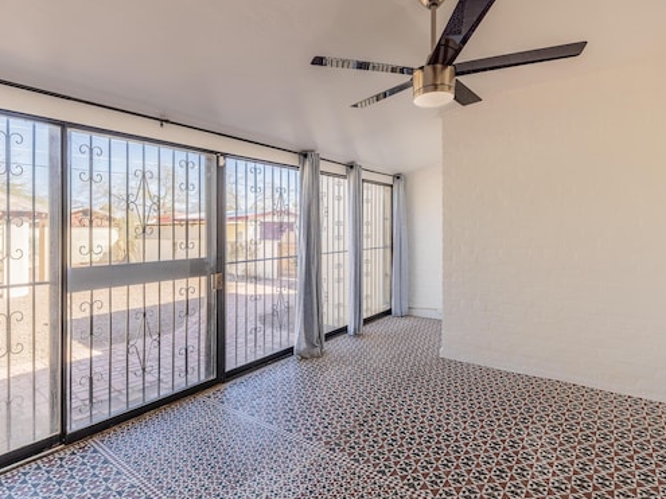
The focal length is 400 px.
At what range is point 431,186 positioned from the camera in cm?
667

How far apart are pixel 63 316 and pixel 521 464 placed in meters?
3.13

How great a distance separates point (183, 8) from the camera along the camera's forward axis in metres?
1.98

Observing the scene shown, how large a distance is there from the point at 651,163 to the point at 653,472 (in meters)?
2.36

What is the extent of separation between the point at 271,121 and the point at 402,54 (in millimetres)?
1377

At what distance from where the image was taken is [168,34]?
2158mm

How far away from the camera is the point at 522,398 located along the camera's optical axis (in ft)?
11.5

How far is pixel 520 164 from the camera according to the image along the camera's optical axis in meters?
4.02

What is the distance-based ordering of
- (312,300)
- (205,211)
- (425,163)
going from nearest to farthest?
(205,211), (312,300), (425,163)

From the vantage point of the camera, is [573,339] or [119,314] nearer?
[119,314]

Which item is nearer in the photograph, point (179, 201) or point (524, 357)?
point (179, 201)

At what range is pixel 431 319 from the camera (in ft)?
21.4

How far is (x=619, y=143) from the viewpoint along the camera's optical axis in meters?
3.56

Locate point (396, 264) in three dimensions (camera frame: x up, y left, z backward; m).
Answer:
(-0.24, -1.01, -6.56)

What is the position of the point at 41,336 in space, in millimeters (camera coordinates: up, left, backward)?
(-597, 1995, -2584)

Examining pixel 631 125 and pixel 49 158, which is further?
pixel 631 125

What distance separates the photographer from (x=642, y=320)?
3.52 meters

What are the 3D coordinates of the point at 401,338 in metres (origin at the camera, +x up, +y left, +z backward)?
(-1.19, -0.90, -5.36)

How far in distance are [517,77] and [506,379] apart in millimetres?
2795

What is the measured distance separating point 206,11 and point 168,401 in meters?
2.92

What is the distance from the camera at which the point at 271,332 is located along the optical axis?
15.0 ft

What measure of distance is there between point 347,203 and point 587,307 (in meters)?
3.01

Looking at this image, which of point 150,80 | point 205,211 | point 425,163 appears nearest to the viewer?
point 150,80
